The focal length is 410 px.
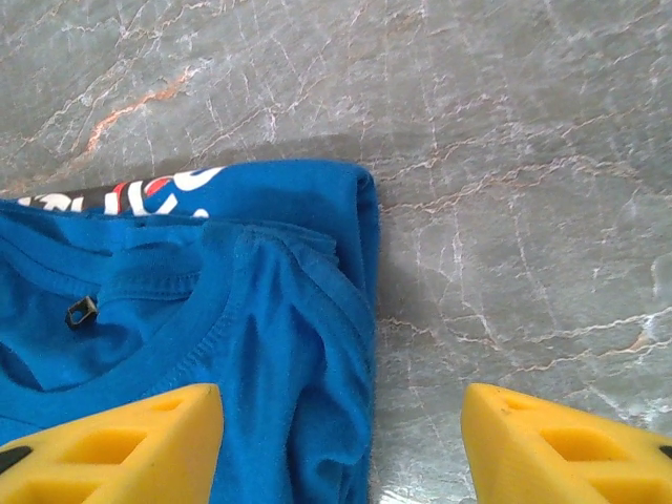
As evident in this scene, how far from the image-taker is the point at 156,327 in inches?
6.63

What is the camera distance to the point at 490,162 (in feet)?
0.535

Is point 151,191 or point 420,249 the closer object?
point 420,249

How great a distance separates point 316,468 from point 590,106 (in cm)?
16.5

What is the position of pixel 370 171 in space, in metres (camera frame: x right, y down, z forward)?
(0.013, -0.034, 0.182)

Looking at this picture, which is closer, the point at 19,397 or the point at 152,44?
the point at 19,397

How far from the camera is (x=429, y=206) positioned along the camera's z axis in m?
0.171

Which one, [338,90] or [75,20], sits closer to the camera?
[338,90]

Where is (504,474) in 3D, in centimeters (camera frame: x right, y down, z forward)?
(2.9, 3.9, 7.1)

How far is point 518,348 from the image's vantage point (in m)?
0.157

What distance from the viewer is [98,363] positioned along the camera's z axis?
17.4 centimetres

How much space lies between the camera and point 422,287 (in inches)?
6.74

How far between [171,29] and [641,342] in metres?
0.269

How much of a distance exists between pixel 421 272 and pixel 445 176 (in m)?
0.041

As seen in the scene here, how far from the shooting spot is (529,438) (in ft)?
0.216

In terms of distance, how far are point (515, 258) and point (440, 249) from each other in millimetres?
29

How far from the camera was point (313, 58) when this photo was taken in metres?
0.195
